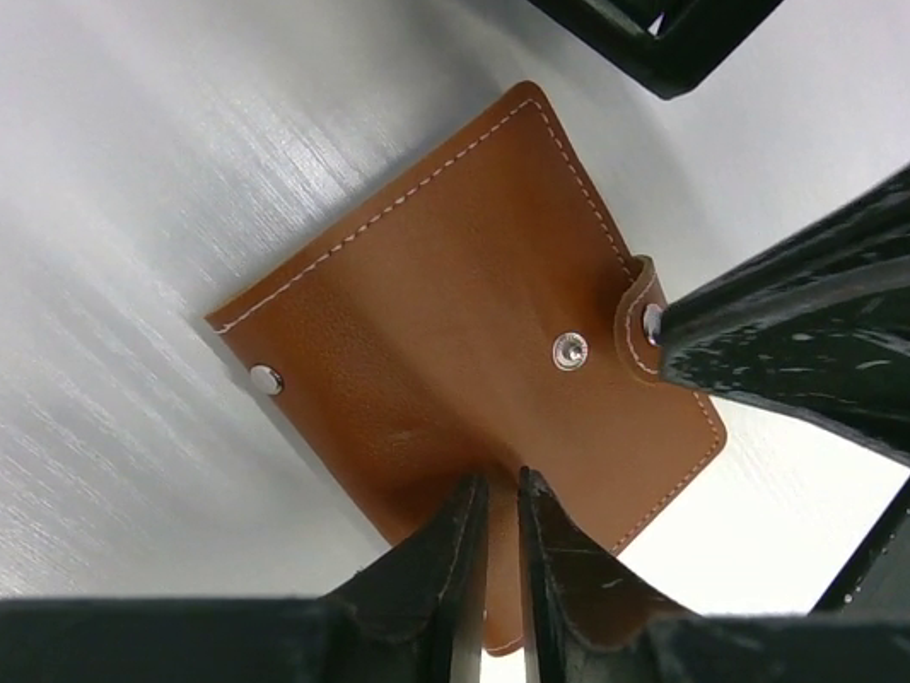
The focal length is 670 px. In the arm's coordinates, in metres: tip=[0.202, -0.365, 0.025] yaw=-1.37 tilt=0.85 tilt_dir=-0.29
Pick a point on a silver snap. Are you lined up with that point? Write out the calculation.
Silver snap: pixel (572, 349)
Going straight down, the gripper lands at: (492, 484)
Error right in the picture ≈ 0.019 m
Error up in the picture ≈ 0.030 m
Picture right, in the arm's axes = (cos(yaw), sin(yaw)) = (cos(-1.37), sin(-1.37)) = (0.199, -0.980)
Picture up, in the arm's axes = (-sin(yaw), cos(yaw)) = (0.980, 0.199)
Move = error right × picture right + error up × picture up = 0.019 × (0.199, -0.980) + 0.030 × (0.980, 0.199) = (0.033, -0.013) m
New position = tip + move = (0.202, -0.365) + (0.033, -0.013) = (0.235, -0.378) m
Length of the move = √(0.033² + (-0.013)²) = 0.035 m
Lined up (within 0.02 m)? 0.035 ≥ 0.02, so no
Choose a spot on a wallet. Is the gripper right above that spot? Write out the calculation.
Wallet: pixel (455, 333)
Going straight down, the gripper lands at: (492, 484)
Error right in the picture ≈ -0.009 m
Error up in the picture ≈ 0.035 m
Picture right, in the arm's axes = (cos(yaw), sin(yaw)) = (cos(-1.37), sin(-1.37)) = (0.199, -0.980)
Picture up, in the arm's axes = (-sin(yaw), cos(yaw)) = (0.980, 0.199)
Move = error right × picture right + error up × picture up = -0.009 × (0.199, -0.980) + 0.035 × (0.980, 0.199) = (0.033, 0.016) m
New position = tip + move = (0.202, -0.365) + (0.033, 0.016) = (0.235, -0.349) m
Length of the move = √(0.033² + 0.016²) = 0.037 m
Lined up (within 0.02 m)? 0.037 ≥ 0.02, so no
